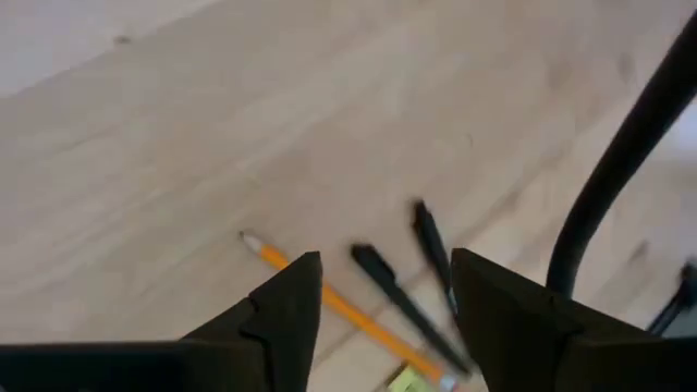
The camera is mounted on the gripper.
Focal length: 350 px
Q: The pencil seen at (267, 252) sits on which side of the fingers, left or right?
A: left
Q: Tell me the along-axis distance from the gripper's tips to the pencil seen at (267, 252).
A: roughly 2.7 in
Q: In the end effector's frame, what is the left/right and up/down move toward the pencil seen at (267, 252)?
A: left: 2.1 in, then down: 1.3 in
